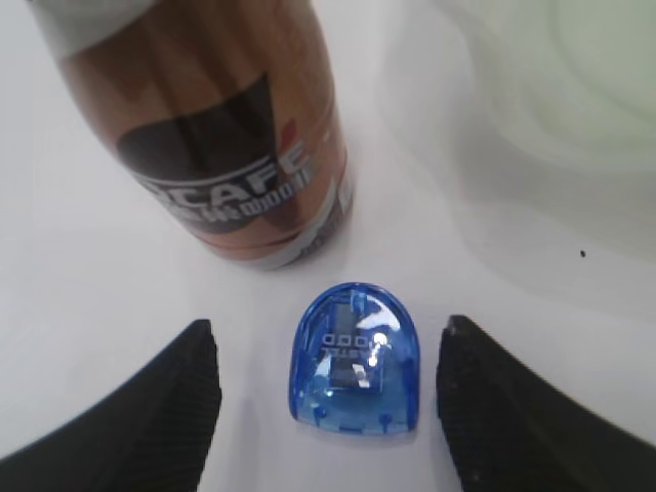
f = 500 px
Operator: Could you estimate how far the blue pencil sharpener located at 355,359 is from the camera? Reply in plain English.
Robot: In camera coordinates, the blue pencil sharpener located at 355,359 has a depth of 14.1 cm.
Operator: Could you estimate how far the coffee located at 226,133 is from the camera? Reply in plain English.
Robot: In camera coordinates, the coffee located at 226,133 has a depth of 9.9 cm.
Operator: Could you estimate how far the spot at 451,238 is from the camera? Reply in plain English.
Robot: In camera coordinates, the spot at 451,238 has a depth of 16.9 cm.
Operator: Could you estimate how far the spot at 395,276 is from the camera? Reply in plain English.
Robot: In camera coordinates, the spot at 395,276 has a depth of 16.6 cm.
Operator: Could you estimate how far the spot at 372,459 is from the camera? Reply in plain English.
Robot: In camera coordinates, the spot at 372,459 has a depth of 14.6 cm.
